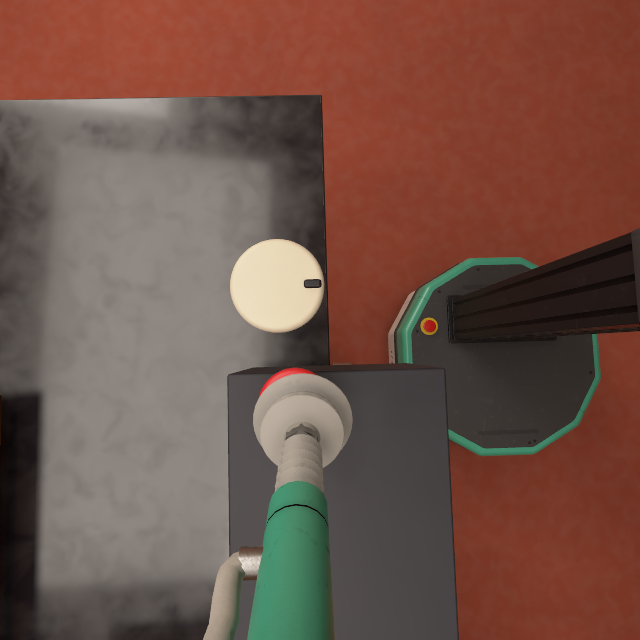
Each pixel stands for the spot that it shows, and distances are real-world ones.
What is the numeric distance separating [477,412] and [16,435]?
1.013m

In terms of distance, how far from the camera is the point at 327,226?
138.8 cm

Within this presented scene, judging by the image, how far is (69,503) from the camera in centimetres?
40.4

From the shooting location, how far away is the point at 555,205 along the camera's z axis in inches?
55.38

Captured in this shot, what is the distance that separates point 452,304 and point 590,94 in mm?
1014

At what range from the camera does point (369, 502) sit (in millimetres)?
292

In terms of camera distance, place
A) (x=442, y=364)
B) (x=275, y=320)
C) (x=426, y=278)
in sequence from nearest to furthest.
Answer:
(x=275, y=320), (x=442, y=364), (x=426, y=278)

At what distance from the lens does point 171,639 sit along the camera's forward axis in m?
0.396

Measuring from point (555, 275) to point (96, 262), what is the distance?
63.4 centimetres

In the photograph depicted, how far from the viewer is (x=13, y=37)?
1421 millimetres

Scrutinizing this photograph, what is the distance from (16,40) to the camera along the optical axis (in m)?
1.420

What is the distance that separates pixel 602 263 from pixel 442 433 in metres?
0.398

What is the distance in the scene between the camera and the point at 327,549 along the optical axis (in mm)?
104

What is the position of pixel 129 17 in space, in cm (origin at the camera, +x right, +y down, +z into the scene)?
(-66.7, -105.9, 143.3)

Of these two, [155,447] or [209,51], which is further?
[209,51]

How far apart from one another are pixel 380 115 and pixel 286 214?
118.5cm

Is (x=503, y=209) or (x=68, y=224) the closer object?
(x=68, y=224)

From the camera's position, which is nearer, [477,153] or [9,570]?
[9,570]

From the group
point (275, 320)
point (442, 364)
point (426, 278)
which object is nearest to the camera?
point (275, 320)

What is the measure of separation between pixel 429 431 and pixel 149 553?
0.306 meters

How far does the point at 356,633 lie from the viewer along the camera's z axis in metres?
0.285

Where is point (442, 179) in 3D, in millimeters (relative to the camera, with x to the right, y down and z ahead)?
(421, -483, 1407)

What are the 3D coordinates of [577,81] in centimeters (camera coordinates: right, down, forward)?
(90.7, -84.0, 144.2)
